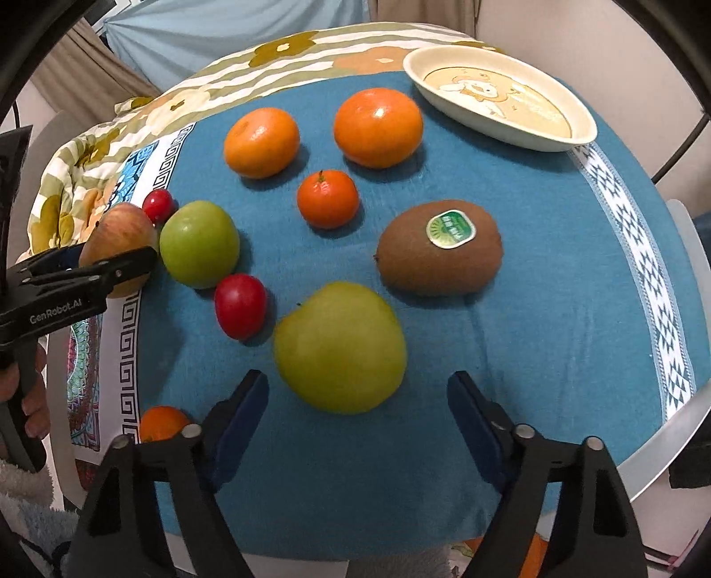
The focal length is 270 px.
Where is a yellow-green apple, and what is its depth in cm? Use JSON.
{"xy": [340, 347], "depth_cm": 9.5}
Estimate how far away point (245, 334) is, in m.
0.136
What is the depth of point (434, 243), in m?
0.113
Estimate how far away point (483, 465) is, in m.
0.069
